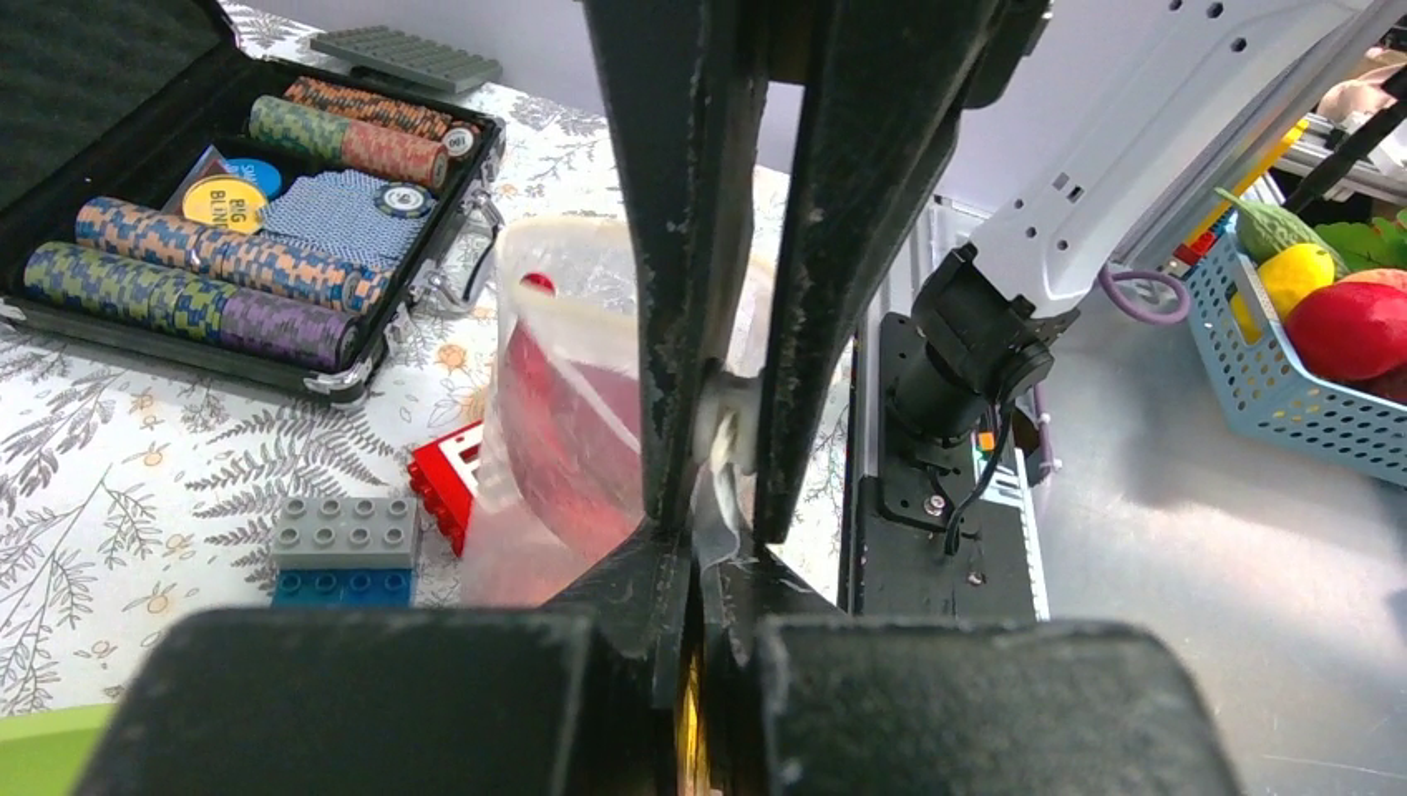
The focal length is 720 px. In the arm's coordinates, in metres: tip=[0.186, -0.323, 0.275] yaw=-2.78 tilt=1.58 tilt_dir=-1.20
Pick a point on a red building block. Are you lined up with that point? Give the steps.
Red building block: at (442, 468)
Spot straight below the gripper: (585, 787)
Error right in the image ≈ -0.099 m
Error up in the image ≈ 0.145 m
Image right, in the arm's axes = (cos(yaw), sin(yaw)) = (cos(-2.78), sin(-2.78)) = (-0.935, -0.354)
Image up, in the arm's axes = (-sin(yaw), cos(yaw)) = (0.354, -0.935)
Move = error right × image right + error up × image up = -0.099 × (-0.935, -0.354) + 0.145 × (0.354, -0.935) = (0.144, -0.101) m
New position = tip + move = (0.186, -0.323) + (0.144, -0.101) = (0.330, -0.424) m
Length of the move = √(0.144² + (-0.101)²) = 0.176 m
Lined up (within 0.02 m)? 0.176 ≥ 0.02, so no
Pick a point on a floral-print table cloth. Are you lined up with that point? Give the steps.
Floral-print table cloth: at (158, 455)
Spot straight below the gripper: (585, 787)
Error right in the image ≈ -0.255 m
Error up in the image ≈ 0.150 m
Image right, in the arm's axes = (cos(yaw), sin(yaw)) = (cos(-2.78), sin(-2.78)) = (-0.935, -0.354)
Image up, in the arm's axes = (-sin(yaw), cos(yaw)) = (0.354, -0.935)
Move = error right × image right + error up × image up = -0.255 × (-0.935, -0.354) + 0.150 × (0.354, -0.935) = (0.292, -0.050) m
New position = tip + move = (0.186, -0.323) + (0.292, -0.050) = (0.478, -0.373) m
Length of the move = √(0.292² + (-0.050)²) = 0.296 m
Lined up (within 0.02 m)? 0.296 ≥ 0.02, so no
